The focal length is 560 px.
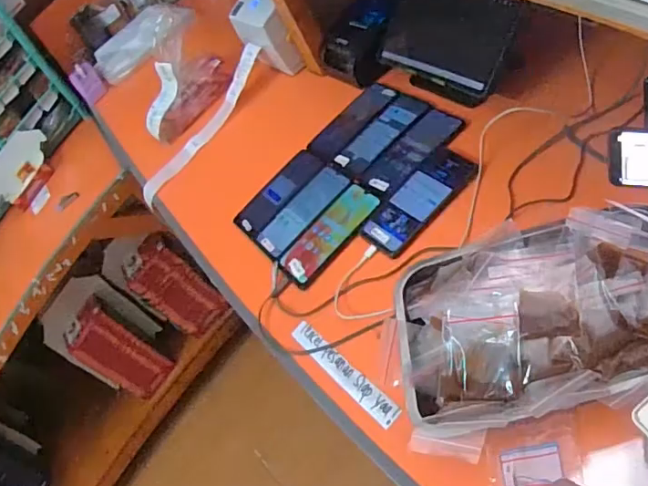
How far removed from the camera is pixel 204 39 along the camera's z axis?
164.5 cm

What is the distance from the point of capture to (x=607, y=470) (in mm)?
437

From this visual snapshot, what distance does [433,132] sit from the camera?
2.644 feet

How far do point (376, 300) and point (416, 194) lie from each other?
0.160 metres

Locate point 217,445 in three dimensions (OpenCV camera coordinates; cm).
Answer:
(-38.6, 62.8, 175.0)

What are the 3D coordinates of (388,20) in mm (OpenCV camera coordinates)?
(84, -376, 903)

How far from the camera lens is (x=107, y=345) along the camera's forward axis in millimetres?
1697

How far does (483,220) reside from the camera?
2.209 ft

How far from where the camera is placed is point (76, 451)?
5.925 feet

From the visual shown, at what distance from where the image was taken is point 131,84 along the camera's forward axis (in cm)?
154.3

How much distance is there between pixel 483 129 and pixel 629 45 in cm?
25.6

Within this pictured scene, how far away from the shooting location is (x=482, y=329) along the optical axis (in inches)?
20.40

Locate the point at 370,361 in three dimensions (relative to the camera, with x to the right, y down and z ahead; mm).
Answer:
(52, 137, 646)

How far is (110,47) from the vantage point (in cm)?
169.6
